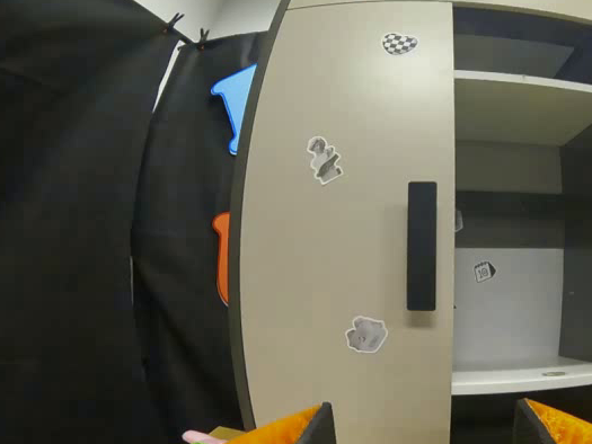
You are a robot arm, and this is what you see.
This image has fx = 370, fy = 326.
Depth estimate for the spot at pixel (298, 121), please. [centimetres] Answer: About 41.3 cm.
Compare the depth of the spot at pixel (326, 41) and the spot at pixel (415, 305). Which is farther? Answer: The spot at pixel (326, 41).
Is the spot at pixel (208, 144) at a shallower depth than the spot at pixel (263, 409)? Answer: No.
Estimate the camera's range to the spot at pixel (373, 436). [centimetres] Answer: About 34.4 cm.
What's the range from the camera to the spot at pixel (440, 34)? [centimetres] Answer: About 38.1 cm.
Checking: how far is the spot at pixel (298, 121) from the spot at pixel (440, 34)? [centimetres] Answer: About 22.0 cm.
I want to know how far the spot at pixel (326, 41) is from the spot at pixel (415, 305). [centimetres] Answer: About 38.7 cm.
